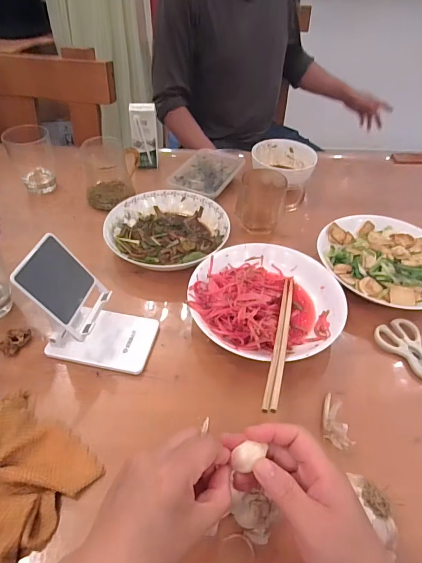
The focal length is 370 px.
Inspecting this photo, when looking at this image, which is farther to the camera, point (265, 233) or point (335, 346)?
point (265, 233)

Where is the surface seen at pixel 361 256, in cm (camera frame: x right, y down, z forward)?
(22.6, -3.8, 55.9)

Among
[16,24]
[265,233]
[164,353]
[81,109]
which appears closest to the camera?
[164,353]

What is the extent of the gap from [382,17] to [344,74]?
30.5 centimetres

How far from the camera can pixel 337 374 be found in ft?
1.49

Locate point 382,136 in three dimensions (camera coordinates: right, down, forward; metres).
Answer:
(0.986, -0.835, 2.148)

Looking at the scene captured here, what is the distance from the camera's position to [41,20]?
1.53m

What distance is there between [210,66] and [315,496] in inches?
41.94

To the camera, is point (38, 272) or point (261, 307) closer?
point (38, 272)

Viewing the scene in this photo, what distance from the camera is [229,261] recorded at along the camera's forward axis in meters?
0.55

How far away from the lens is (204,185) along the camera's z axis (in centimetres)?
68.6

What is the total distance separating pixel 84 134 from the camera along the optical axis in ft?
2.73

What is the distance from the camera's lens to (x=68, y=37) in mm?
1579

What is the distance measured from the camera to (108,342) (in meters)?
0.47

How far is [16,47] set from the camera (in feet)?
4.96

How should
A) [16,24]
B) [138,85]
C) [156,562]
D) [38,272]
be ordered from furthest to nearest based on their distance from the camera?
[138,85], [16,24], [38,272], [156,562]

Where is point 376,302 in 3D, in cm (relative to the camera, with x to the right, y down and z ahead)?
(23.1, 2.9, 52.0)

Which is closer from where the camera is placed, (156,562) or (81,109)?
(156,562)

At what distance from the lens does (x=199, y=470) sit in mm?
254

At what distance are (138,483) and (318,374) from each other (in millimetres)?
278

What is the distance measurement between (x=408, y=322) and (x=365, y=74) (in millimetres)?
2095

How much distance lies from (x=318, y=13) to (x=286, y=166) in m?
1.69

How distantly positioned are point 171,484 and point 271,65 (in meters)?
1.17
